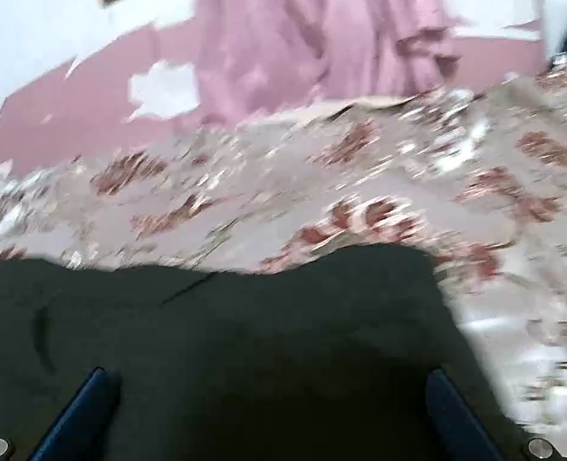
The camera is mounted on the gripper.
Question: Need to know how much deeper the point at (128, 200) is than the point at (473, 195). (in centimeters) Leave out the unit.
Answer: 17.6

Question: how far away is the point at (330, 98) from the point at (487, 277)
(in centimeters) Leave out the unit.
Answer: 77.1

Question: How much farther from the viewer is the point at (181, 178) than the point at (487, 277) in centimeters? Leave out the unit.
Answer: 37.7

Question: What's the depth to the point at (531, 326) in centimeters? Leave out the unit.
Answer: 18.9

